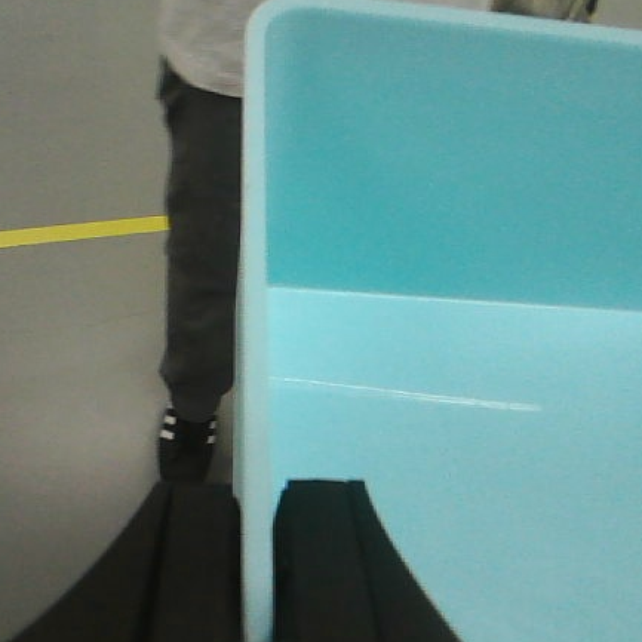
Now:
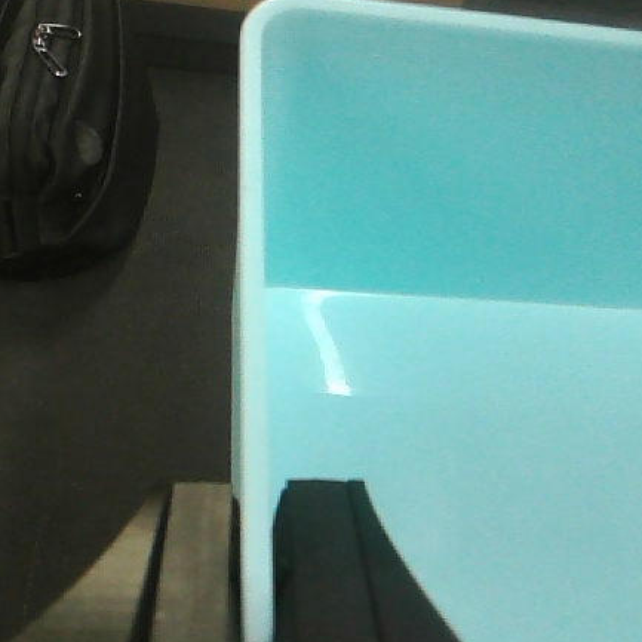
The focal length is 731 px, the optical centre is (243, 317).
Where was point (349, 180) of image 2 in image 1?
[352, 200]
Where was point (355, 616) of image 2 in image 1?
on the gripper
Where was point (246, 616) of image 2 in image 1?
moved
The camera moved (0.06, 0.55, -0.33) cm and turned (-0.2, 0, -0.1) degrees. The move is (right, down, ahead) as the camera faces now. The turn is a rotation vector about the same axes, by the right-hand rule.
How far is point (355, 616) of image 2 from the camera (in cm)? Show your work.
Same point in image 1: it moves with the camera, so can't triangulate
Estimated depth ≈ 7.7 cm
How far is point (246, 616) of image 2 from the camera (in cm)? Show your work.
Same point in image 1: it moved, so can't triangulate
Estimated depth ≈ 8.2 cm
